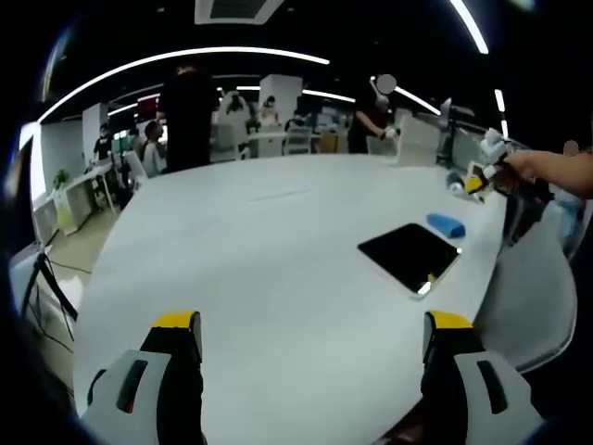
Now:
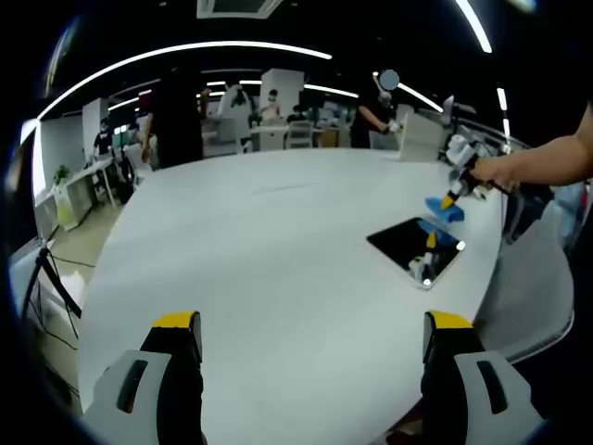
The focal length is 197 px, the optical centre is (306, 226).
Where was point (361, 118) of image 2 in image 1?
[359, 123]
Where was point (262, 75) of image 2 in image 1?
[261, 81]
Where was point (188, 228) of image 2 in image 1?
[184, 236]
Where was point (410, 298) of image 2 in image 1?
[405, 306]
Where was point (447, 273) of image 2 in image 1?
[444, 279]
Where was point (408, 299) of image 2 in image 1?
[402, 307]
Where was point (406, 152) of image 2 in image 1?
[403, 157]
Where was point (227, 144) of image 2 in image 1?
[225, 150]
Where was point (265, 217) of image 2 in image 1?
[260, 225]
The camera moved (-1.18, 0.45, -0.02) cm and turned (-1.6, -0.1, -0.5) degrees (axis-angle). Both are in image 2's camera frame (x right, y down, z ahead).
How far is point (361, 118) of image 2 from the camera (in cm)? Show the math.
Match in image 1: (359, 123)
Lens distortion: too large to triangulate
Estimated depth ≈ 161.2 cm
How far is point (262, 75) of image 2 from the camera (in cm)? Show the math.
Match in image 1: (261, 81)
Lens distortion: too large to triangulate
Estimated depth ≈ 373.7 cm
